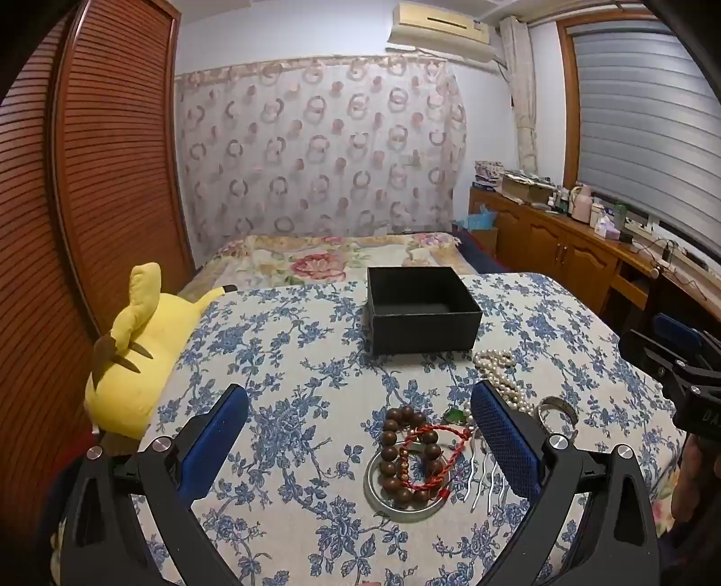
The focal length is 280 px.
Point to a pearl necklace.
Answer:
(499, 373)

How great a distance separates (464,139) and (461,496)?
2.46 meters

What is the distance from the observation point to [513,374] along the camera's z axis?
288mm

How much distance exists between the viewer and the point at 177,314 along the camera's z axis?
22.11 inches

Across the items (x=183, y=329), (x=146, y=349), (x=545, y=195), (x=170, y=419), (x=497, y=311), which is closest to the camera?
(x=170, y=419)

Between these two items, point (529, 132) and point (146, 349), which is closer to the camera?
point (146, 349)

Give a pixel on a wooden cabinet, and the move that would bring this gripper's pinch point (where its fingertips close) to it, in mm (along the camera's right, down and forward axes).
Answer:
(563, 244), offset (1170, -396, 1122)

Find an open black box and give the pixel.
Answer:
[420,311]

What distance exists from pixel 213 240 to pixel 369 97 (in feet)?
5.58

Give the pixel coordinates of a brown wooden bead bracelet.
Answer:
(407, 455)

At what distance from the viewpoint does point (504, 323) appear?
0.37 meters

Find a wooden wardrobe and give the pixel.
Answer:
[90, 180]

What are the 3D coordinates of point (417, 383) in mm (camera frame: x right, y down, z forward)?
(62, 83, 287)

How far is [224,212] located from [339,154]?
3.335 feet

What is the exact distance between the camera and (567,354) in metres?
0.31

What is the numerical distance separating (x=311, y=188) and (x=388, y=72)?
1.15 m

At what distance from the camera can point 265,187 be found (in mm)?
1918

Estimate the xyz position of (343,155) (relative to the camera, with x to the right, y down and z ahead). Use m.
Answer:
(-0.129, -1.160, 1.898)

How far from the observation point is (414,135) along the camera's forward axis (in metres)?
1.86

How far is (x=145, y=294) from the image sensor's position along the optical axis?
47.7 cm

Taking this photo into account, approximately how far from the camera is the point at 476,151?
6.539 ft

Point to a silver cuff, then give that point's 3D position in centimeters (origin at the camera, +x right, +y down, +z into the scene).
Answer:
(556, 406), at (21.8, 11.1, 23.8)

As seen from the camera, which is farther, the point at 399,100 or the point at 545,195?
the point at 399,100
